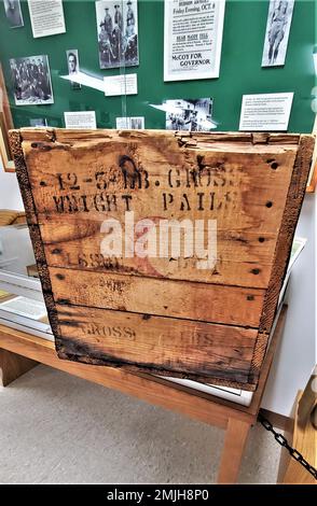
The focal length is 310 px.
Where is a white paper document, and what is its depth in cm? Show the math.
Location: (265, 112)
Edge pixels: (240, 117), (291, 106)
Apparent size = √((291 − 240)² + (117 − 106)²) = 52 px
Actual size ≈ 13.5 cm
Depth = focal length × actual size ÷ apparent size = 310 × 13.5 ÷ 52 = 80.5 cm
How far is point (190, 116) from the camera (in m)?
0.885
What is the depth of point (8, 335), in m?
0.931
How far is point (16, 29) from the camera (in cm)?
100.7
